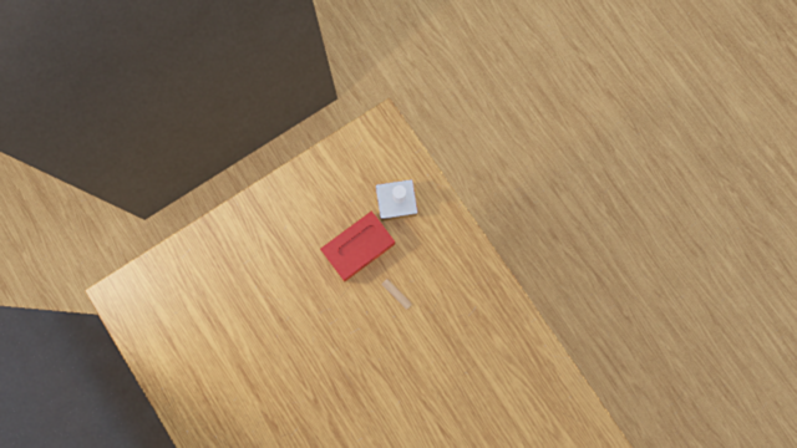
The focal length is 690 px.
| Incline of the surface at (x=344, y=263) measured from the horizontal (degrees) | 0 deg |
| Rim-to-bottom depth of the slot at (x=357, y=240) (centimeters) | 0.6 centimeters |
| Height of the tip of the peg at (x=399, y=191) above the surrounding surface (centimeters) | 4.4 centimeters |
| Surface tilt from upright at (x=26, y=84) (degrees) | 0 deg |
